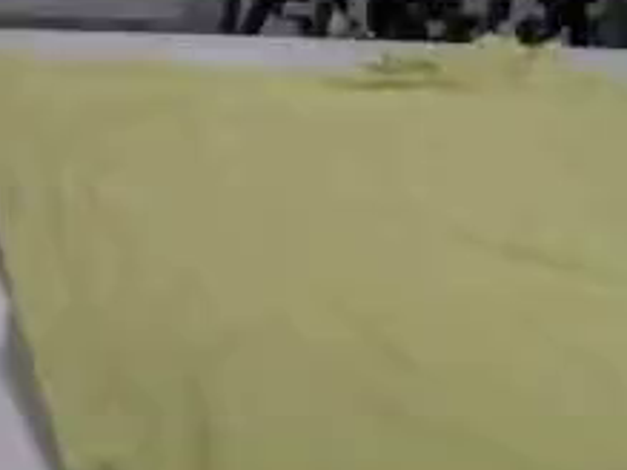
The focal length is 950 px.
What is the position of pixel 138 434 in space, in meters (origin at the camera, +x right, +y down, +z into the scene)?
(-0.048, 0.055, 0.254)

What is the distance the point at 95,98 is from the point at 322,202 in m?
0.149

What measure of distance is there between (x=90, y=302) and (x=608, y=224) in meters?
0.249

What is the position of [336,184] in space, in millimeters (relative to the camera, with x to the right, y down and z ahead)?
(9, -22, 443)

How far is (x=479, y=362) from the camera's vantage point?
322 mm

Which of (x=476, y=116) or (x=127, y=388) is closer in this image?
(x=127, y=388)

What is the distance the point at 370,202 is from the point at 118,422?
8.01 inches

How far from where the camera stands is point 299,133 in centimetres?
49.8

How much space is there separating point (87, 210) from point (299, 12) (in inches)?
43.80

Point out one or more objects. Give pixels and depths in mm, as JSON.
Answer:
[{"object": "shirt", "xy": [459, 319], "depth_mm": 348}]

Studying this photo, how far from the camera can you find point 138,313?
313 millimetres

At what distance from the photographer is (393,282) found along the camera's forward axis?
368 millimetres

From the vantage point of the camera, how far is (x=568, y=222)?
0.447m

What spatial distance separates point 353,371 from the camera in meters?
0.305

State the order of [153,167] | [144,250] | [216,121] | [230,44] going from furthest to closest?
[230,44]
[216,121]
[153,167]
[144,250]

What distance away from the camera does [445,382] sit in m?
0.308

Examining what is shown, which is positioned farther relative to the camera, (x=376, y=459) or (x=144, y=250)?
(x=144, y=250)

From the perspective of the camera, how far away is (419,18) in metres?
1.327
